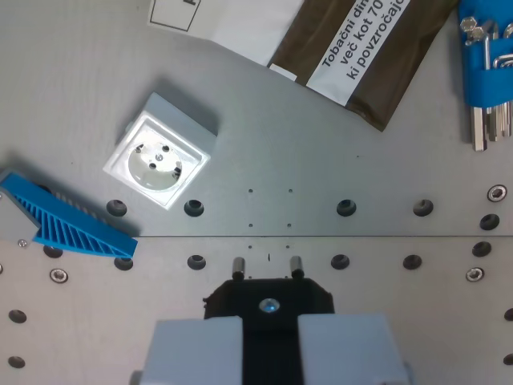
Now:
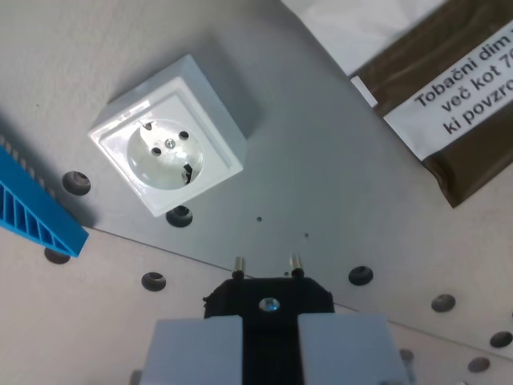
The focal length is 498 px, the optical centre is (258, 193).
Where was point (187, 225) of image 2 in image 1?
[202, 213]
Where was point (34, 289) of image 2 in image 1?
[118, 294]
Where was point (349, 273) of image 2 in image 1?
[336, 207]
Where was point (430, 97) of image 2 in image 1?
[331, 58]
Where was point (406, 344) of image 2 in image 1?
[409, 251]
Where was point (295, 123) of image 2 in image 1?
[245, 112]
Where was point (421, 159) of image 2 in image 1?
[343, 105]
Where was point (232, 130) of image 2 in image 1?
[199, 133]
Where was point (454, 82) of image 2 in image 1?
[343, 41]
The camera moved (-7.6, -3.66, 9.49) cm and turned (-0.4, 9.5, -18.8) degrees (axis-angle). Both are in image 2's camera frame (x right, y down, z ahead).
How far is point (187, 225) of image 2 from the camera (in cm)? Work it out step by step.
Match in image 1: (202, 213)
Lens distortion: small
Corrected for the turn = (202, 213) rotated by (0.4, -9.5, 18.8) degrees = (114, 177)
Shift in x = 114 - 187 = -73 px
Pixels from centre = 114 - 258 = -144 px
Depth = (focal length × move right - pixels from centre × move ahead) / shift = (498 × (-7.6) - (-144) × 9.49) / (-73) = (-3784.8 - (-1366.56)) / (-73) = -2418.24 / (-73) = 33.1 cm
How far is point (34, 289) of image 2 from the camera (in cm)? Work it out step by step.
Match in image 1: (118, 294)
Lens distortion: small
Corrected for the turn = (118, 294) rotated by (0.4, -9.5, 18.8) degrees = (-2, 229)
Shift in y = 229 - 289 = -60 px
Pixels from centre = 229 - 193 = 36 px
Depth = (focal length × move down - pixels from centre × move ahead) / shift = (498 × (-3.66) - 36 × 9.49) / (-60) = (-1822.68 - 341.64) / (-60) = -2164.32 / (-60) = 36.1 cm
